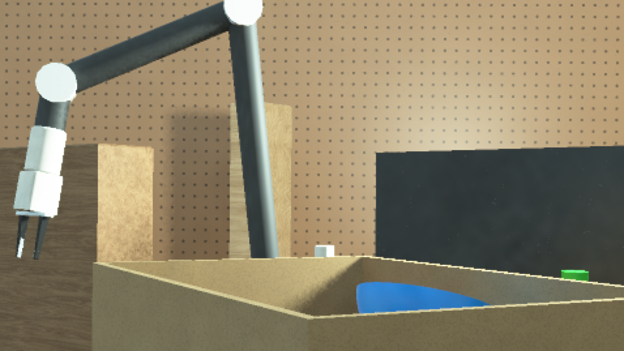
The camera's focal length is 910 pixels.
In this picture, how far from the camera is the point at (565,294)? Round it.

~1.0 metres

Is the point at (381,217) in excess of 4 metres from the lens? Yes or no?

No

Depth check: which is nearer the camera, the point at (0,252) or the point at (490,338)?

The point at (490,338)

Camera-to-point at (9,168) range? Round it.

~2.2 metres

Which is nearer in depth, the point at (447,311) or the point at (81,148)?

The point at (447,311)

Length of the straight line joining the point at (565,294) and the point at (9,168)? Round it.

~1.6 metres

